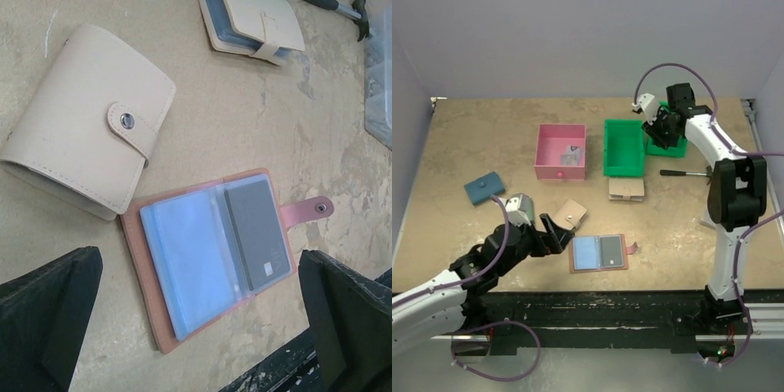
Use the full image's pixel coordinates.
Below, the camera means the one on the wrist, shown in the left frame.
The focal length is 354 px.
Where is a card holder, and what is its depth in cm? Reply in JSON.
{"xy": [148, 269], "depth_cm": 23.6}
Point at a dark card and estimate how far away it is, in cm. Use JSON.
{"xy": [258, 237], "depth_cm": 30.4}
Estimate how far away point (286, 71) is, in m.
0.390
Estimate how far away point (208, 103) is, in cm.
30.6
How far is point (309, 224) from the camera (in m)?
0.375
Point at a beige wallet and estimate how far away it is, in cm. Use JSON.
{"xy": [86, 122], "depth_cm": 20.2}
